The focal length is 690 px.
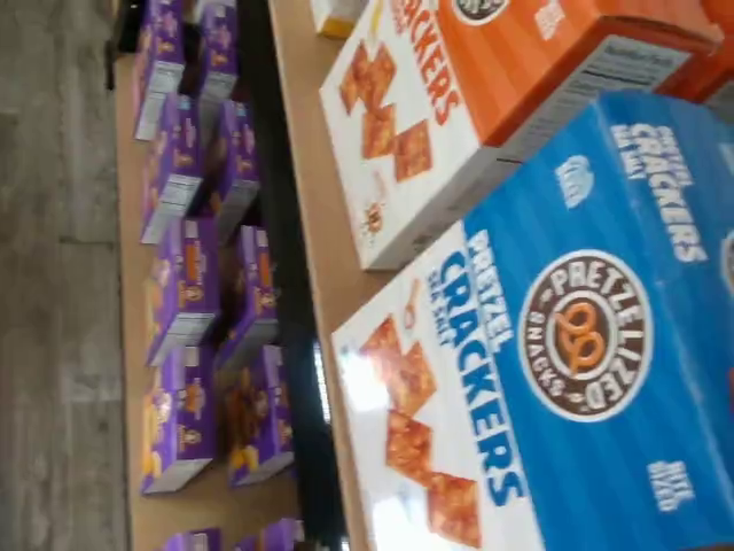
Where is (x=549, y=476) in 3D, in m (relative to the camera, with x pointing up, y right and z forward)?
(-0.065, 0.060, 0.241)

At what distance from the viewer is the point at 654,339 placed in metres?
0.21

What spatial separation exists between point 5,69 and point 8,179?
0.23 metres

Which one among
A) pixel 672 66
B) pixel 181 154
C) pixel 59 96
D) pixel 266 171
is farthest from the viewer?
pixel 59 96

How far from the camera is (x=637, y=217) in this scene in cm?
21.6

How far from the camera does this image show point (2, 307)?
1.03 m

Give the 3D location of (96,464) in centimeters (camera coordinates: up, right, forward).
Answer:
(-25.0, -39.8, 99.1)

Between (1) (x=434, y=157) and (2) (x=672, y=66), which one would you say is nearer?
(2) (x=672, y=66)

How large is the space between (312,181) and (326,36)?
0.13 m

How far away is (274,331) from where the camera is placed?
0.95m

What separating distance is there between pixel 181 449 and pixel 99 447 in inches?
11.32

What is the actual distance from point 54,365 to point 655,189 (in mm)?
993

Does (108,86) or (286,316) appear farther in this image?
(108,86)

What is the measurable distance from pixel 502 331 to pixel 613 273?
55 mm

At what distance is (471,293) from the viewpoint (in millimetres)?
283

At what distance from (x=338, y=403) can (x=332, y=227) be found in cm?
11.5

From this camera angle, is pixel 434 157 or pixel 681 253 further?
pixel 434 157

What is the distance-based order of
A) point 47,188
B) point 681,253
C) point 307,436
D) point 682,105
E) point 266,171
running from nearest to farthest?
point 681,253 < point 682,105 < point 307,436 < point 266,171 < point 47,188

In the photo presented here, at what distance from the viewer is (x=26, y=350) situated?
1.02 m

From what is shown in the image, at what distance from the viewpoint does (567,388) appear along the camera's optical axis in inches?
9.33

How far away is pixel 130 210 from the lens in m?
1.12

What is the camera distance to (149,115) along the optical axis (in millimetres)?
1111

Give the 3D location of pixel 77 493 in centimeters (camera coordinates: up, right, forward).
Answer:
(-28.3, -41.4, 96.3)
